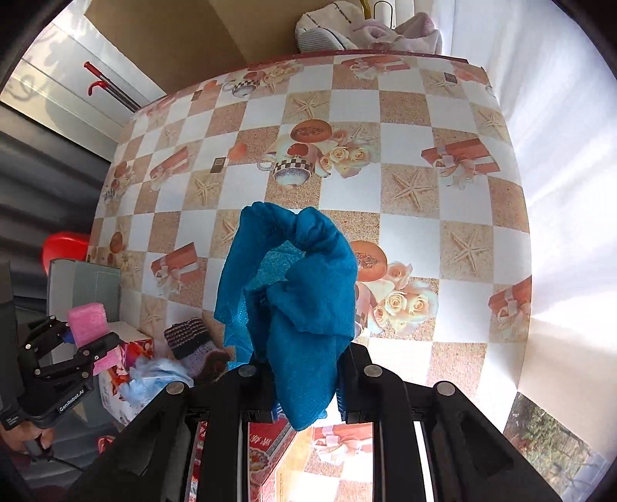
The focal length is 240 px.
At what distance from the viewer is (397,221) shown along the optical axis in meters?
0.231

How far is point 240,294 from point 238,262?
0.014 m

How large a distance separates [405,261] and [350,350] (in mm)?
158

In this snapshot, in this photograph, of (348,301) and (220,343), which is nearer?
(348,301)

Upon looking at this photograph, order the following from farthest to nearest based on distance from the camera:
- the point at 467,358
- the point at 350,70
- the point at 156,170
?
1. the point at 156,170
2. the point at 350,70
3. the point at 467,358

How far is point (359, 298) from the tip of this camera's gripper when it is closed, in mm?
110

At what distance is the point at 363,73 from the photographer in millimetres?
261

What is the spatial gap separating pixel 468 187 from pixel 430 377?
208 mm

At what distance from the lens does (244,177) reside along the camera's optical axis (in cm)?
27.9

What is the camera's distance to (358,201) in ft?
0.796

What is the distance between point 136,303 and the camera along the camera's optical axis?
29.8 cm

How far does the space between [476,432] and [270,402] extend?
0.066 metres

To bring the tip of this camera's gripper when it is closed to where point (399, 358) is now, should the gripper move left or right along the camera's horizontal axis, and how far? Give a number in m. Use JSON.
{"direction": "right", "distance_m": 0.087}

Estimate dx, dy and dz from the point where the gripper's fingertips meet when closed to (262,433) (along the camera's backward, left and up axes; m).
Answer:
(-0.009, 0.037, -0.086)

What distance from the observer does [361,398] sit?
0.068 m

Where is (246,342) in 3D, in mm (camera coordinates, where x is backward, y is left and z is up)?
(-108, 31, -38)

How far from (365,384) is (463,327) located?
189 mm

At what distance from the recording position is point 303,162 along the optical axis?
263 mm

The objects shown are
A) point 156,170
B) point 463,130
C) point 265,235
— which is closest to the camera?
point 265,235

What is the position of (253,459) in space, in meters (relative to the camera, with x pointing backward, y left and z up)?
(-0.105, 0.035, -0.119)

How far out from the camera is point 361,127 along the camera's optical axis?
253 millimetres

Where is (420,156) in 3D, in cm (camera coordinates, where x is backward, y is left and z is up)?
(-23.3, -12.5, 12.3)

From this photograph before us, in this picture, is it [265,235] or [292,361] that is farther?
[265,235]

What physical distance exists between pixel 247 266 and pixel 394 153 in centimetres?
22.5

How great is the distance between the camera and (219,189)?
0.285m

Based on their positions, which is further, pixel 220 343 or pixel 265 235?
pixel 220 343

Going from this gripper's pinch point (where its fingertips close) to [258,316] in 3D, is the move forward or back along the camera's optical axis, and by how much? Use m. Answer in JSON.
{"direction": "back", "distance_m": 0.036}
